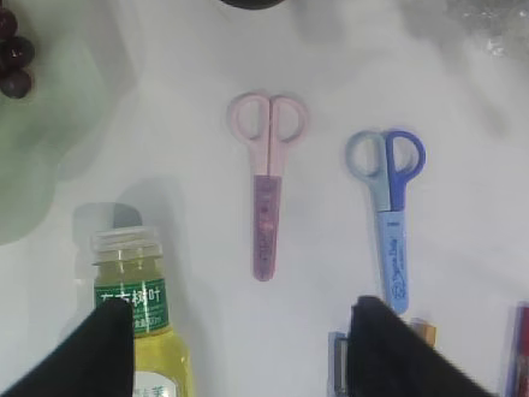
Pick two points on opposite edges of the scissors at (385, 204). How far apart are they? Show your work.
True size ≈ 10.9 cm
Opposite edges: (385, 132), (385, 294)
Size in the image = 294 - 132 = 162 px
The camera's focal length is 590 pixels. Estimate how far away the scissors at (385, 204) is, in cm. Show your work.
Distance = focal length × true size / size in the image = 590 × 10.9 / 162 = 39.7 cm
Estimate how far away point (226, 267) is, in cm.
38.3
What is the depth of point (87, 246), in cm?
37.2
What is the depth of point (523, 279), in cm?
41.3
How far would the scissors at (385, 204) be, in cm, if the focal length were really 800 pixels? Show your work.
Distance = focal length × true size / size in the image = 800 × 10.9 / 162 = 53.8 cm
